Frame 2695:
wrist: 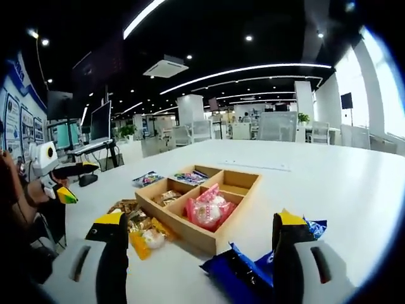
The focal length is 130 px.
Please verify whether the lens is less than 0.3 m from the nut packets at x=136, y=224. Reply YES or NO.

YES

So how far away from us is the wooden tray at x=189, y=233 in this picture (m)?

Around 0.16 m.

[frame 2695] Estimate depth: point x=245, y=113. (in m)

5.40 m or so.

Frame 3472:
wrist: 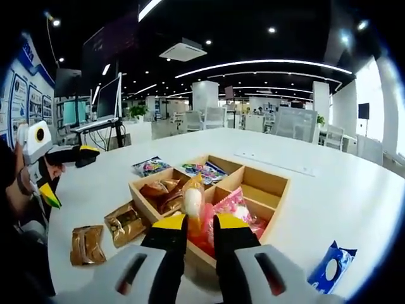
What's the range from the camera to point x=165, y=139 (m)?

Around 0.73 m.

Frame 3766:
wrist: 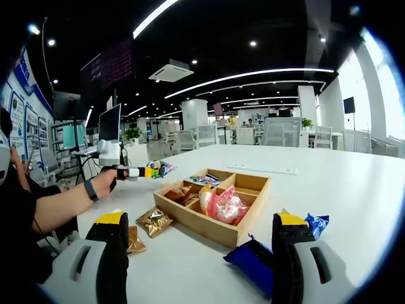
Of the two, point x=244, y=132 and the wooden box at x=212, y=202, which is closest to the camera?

Closer: the wooden box at x=212, y=202

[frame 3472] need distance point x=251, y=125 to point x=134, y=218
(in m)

The distance is about 5.57 m.

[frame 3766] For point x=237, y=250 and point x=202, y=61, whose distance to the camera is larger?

My answer is point x=202, y=61.

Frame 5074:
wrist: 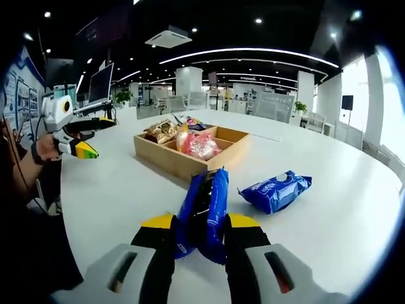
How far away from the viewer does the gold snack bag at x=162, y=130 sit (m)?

The depth is 0.26 m.

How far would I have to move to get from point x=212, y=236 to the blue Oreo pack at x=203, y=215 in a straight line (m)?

0.02 m

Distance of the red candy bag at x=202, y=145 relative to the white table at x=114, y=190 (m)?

Best guess: 0.16 m.

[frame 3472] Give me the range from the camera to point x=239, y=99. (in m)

Estimated at 5.20 m.

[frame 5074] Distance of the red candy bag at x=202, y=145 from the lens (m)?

The camera is 0.22 m from the red candy bag at x=202, y=145.

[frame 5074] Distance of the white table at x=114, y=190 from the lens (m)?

I'd estimate 0.18 m.

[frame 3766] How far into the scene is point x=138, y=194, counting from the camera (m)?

I'd say 0.37 m.

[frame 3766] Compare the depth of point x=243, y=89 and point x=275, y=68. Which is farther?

Point x=243, y=89 is farther.

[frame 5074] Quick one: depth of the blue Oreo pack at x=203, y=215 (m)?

The depth is 0.09 m.

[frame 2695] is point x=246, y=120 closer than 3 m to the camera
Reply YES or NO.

NO

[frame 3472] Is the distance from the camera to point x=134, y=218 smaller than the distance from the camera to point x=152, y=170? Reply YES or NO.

YES

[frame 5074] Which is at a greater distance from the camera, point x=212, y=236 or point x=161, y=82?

Point x=161, y=82.

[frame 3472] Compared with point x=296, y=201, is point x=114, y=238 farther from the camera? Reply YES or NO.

NO

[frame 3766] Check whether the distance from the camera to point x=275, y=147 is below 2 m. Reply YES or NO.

YES

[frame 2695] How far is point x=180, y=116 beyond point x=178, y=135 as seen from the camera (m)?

1.82 m farther.

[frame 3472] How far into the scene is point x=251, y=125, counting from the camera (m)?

5.11 m or so.

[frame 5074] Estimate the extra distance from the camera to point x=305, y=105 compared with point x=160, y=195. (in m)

That's about 2.37 m.

